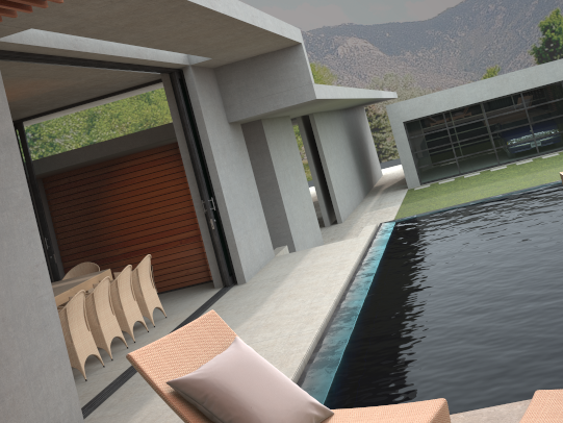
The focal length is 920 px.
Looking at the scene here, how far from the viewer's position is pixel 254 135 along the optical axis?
17.6 meters

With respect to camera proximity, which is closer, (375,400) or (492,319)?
(375,400)

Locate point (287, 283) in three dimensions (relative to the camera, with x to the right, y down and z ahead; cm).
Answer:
(8, 94, 1255)

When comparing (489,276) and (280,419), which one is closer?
(280,419)

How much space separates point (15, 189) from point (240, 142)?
8272mm

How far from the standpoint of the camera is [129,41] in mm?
9470

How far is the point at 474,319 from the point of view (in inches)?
318

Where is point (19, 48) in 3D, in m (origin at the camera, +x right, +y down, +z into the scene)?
(-2.38, -1.46, 8.16)

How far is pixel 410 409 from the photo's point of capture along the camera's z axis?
166 inches

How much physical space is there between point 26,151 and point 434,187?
16231 mm

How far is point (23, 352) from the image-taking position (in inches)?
273

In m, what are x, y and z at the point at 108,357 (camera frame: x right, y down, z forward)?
(-1.92, 1.60, 10.47)

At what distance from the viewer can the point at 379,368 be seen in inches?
289

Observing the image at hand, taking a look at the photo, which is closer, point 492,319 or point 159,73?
point 492,319

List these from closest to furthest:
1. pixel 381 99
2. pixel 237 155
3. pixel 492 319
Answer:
1. pixel 492 319
2. pixel 237 155
3. pixel 381 99

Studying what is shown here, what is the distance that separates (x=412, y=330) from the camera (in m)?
8.24

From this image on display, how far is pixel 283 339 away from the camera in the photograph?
9217mm

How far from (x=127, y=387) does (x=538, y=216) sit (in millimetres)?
6434

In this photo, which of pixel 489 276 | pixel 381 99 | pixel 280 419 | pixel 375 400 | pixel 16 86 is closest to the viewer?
pixel 280 419

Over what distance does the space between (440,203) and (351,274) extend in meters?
11.5

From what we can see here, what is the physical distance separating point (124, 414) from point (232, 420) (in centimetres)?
414

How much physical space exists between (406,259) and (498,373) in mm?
5573

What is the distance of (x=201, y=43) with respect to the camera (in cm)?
1119
